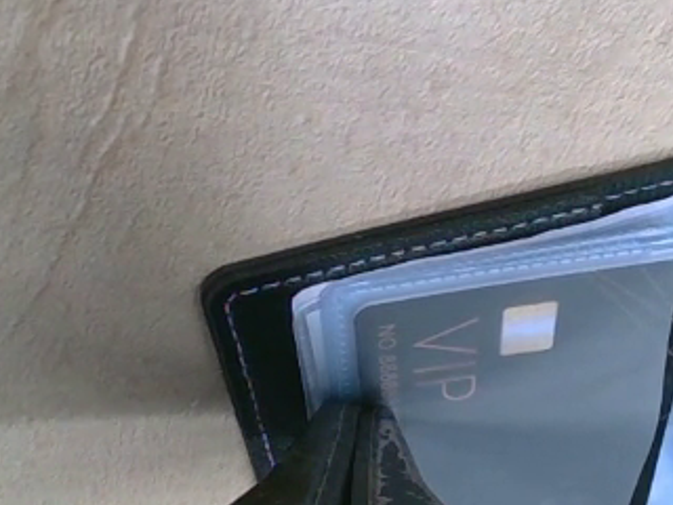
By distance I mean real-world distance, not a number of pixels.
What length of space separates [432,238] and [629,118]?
3.2 cm

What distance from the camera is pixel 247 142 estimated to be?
11.0cm

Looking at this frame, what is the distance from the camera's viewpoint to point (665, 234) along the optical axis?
135 mm

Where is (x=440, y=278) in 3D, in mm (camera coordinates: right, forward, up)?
(15, 129, -4)

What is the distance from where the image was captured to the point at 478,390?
14.6 centimetres

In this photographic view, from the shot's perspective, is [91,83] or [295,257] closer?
[91,83]

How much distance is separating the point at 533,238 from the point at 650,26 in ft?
0.110

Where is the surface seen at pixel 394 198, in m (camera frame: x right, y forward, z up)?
(0.008, 0.123, 0.007)

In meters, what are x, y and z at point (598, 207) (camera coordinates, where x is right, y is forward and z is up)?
(0.038, 0.130, 0.007)

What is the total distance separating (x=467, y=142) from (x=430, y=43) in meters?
0.017

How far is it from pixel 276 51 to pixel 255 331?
43 mm

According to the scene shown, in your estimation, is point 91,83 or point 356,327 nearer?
point 91,83

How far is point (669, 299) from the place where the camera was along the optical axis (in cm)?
14.3

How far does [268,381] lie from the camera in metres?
0.137

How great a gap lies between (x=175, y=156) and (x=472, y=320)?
2.05 inches

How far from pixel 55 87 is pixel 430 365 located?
70 millimetres

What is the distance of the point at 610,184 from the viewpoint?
0.427 ft

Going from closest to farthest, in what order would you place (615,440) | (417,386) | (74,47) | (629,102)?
1. (74,47)
2. (629,102)
3. (417,386)
4. (615,440)

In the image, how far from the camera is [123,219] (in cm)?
11.4

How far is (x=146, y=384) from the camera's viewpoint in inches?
5.35

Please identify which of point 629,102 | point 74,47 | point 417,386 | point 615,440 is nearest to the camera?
point 74,47

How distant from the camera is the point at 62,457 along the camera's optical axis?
14.3 centimetres

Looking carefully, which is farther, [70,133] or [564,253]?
[564,253]
